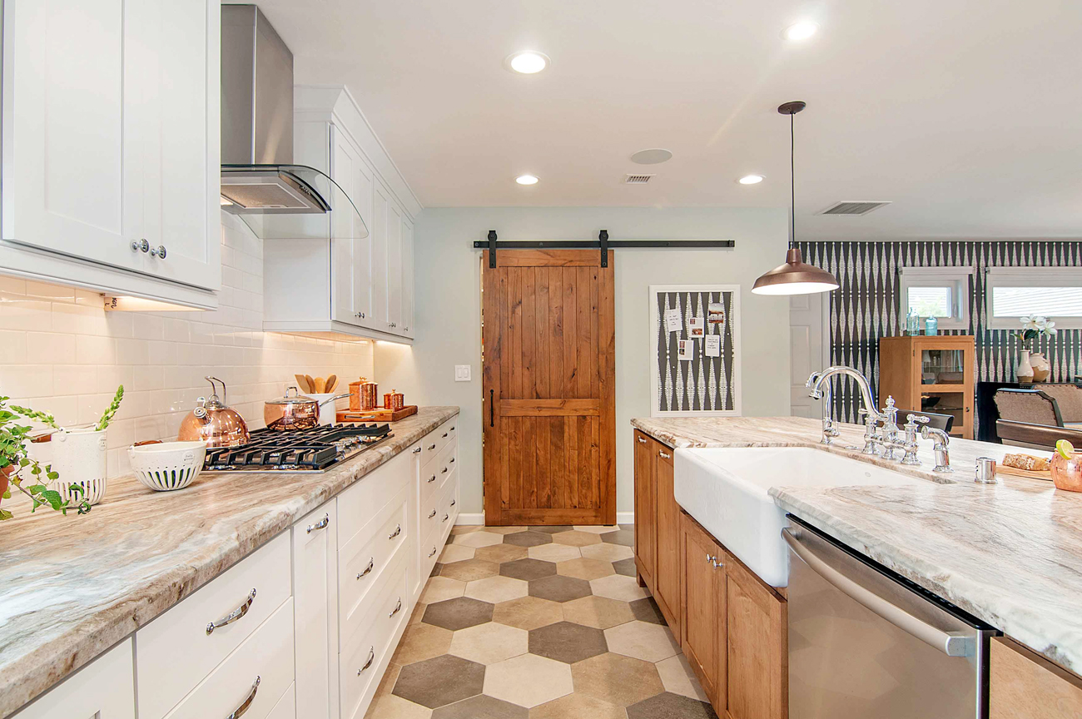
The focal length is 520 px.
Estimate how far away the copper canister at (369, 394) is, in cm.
314.8
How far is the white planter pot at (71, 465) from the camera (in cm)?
108.0
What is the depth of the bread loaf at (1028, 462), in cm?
135.1
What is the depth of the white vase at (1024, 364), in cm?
537.1
